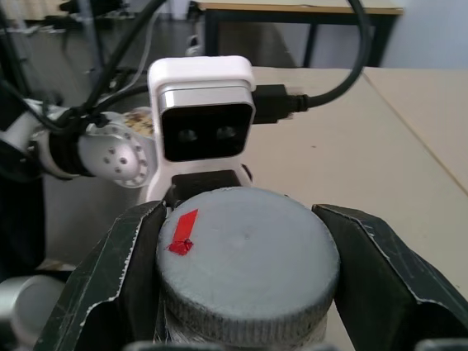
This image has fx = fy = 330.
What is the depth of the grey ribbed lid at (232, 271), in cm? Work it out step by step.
Real size ~ 4.3 cm
Edges: (156, 253), (333, 295)
Size in pixels = sqrt((333 - 156)**2 + (295 - 253)**2) = 182 px
Distance = focal length * real size / size in pixels = 330 * 4.3 / 182 = 7.8 cm
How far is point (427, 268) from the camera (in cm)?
6.3
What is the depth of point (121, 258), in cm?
6.7
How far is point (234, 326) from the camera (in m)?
0.067
